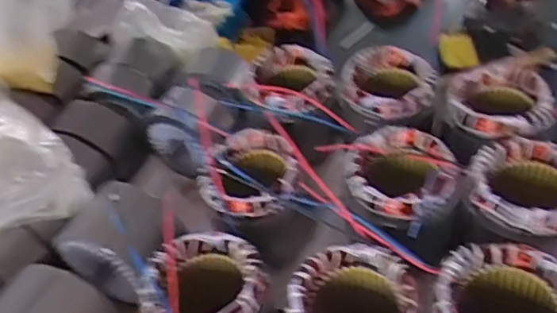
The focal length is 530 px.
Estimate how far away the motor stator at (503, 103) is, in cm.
78.9
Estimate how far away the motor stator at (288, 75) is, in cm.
87.6
